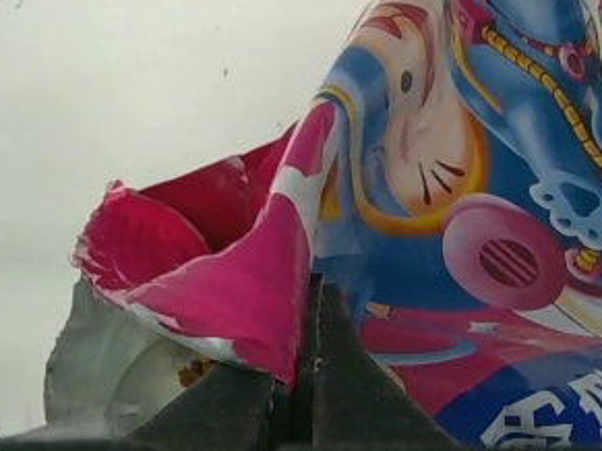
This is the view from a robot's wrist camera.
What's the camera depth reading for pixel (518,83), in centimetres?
25.4
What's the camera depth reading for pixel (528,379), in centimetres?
18.5
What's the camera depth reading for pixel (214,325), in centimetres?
11.7
